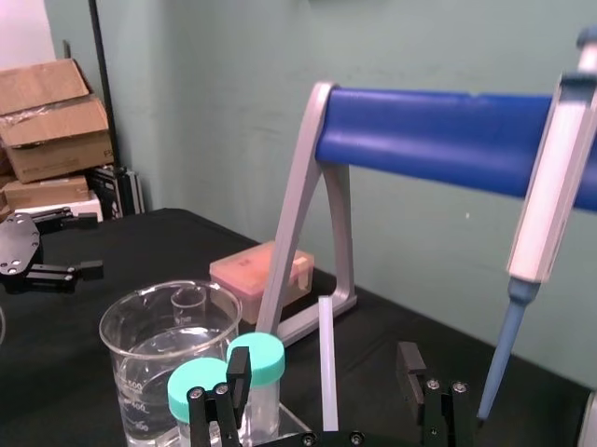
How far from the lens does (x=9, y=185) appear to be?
1585 millimetres

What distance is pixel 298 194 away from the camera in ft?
1.164

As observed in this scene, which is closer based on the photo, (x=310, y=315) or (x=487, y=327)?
(x=310, y=315)

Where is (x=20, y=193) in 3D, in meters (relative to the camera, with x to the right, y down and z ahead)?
(-1.211, -0.156, 1.561)

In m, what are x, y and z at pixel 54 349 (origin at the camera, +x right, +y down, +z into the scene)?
(-0.267, 0.130, 0.393)

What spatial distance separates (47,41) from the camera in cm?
217.0

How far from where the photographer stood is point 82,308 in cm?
46.5

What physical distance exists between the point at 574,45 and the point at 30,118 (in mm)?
1796

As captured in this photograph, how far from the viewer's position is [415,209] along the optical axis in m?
0.746

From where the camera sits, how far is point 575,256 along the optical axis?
1.872ft

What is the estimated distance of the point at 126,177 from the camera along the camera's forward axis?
3.924 feet

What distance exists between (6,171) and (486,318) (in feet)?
6.893

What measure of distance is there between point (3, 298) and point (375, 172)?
0.669 m

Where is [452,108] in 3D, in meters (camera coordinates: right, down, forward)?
(0.112, -0.090, 0.271)

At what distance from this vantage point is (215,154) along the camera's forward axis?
1.211 metres

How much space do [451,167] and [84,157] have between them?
1.792 metres

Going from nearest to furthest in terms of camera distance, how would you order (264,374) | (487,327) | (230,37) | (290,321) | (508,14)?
(264,374)
(290,321)
(508,14)
(487,327)
(230,37)

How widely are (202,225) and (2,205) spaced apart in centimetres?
141.3

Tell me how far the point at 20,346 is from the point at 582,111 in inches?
21.03

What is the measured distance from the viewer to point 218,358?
0.231m

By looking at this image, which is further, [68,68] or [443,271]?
[68,68]

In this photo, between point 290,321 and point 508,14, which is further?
point 508,14

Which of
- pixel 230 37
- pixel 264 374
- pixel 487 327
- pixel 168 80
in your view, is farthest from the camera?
pixel 168 80
